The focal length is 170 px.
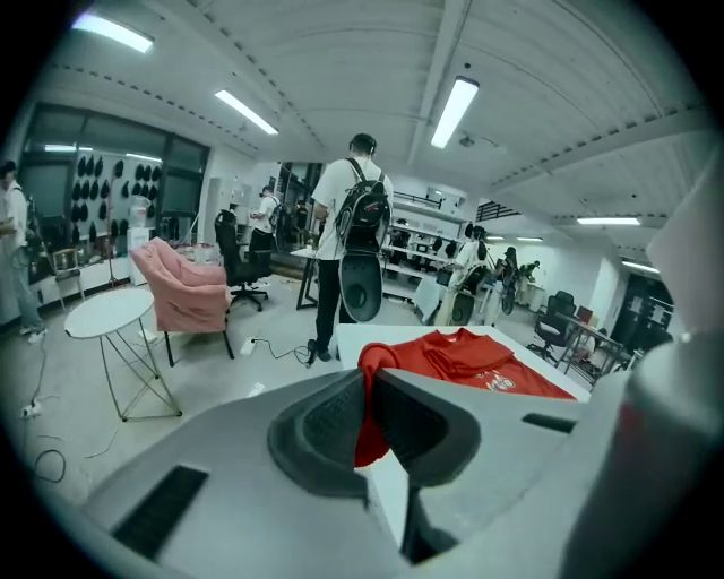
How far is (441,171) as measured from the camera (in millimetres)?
3146

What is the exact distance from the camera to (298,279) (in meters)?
3.243

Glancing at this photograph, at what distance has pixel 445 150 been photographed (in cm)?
236.3

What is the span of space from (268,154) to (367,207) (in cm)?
443.5

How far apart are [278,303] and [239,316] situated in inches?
23.12

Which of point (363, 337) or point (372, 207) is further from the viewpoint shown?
point (372, 207)

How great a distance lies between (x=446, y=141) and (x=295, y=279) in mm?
3324

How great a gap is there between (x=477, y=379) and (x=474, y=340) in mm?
228

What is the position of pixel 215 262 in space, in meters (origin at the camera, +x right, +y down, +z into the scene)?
(-2.962, -0.457, 2.730)

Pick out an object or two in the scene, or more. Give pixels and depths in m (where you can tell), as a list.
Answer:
- backpack (356, 221): 0.992 m
- red cuff (367, 425)

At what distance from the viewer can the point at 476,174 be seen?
2.783m

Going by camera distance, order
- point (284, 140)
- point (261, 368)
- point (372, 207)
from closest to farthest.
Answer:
point (372, 207) → point (261, 368) → point (284, 140)

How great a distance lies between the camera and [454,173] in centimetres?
310.8

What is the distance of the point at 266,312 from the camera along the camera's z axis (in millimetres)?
1898

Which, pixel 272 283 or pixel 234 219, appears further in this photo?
pixel 272 283

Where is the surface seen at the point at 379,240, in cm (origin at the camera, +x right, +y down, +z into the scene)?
(9.5, -30.8, 112.4)

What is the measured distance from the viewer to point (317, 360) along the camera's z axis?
139.4 cm

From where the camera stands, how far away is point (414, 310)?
120.96 inches
